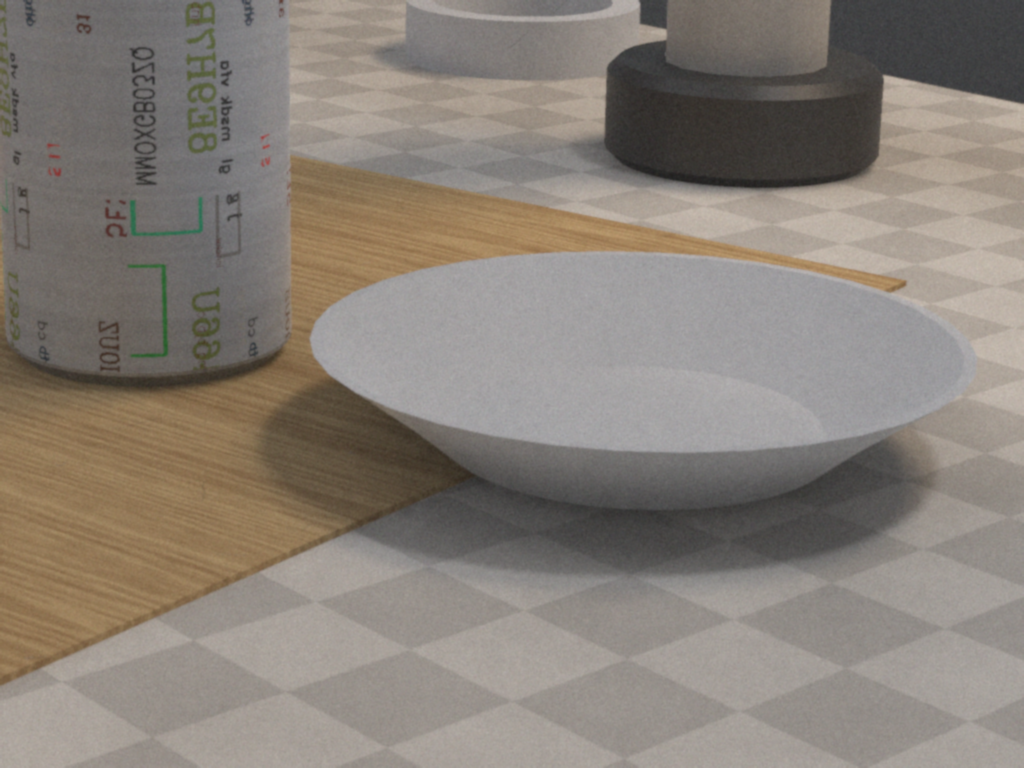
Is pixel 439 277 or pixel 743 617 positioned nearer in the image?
pixel 743 617

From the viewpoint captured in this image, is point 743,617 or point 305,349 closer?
point 743,617

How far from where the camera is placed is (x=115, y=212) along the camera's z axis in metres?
0.60

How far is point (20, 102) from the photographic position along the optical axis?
608mm

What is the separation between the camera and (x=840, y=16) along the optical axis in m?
5.22

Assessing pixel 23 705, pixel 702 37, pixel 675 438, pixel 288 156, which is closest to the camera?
pixel 23 705

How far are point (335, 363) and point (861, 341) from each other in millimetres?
137

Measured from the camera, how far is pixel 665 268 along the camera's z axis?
655mm

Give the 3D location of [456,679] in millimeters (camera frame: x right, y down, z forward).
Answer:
(-10, 56, 469)

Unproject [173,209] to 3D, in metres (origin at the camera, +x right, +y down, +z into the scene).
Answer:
(-0.083, -0.043, 0.607)

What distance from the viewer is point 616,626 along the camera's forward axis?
49.4cm

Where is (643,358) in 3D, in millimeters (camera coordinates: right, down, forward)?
(34, -7, 637)

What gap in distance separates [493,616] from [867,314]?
17.0cm

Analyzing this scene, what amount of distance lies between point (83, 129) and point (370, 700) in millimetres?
200

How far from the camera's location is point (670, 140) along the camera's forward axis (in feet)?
2.77

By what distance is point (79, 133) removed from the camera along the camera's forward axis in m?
0.60

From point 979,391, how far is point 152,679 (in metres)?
0.26

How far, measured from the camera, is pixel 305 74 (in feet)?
3.31

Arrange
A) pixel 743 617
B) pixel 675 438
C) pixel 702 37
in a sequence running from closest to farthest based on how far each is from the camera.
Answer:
pixel 743 617
pixel 675 438
pixel 702 37

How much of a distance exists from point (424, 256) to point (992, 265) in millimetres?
173

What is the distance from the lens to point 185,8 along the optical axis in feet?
1.95

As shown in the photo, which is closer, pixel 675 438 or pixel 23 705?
pixel 23 705

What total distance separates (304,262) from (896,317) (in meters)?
0.20
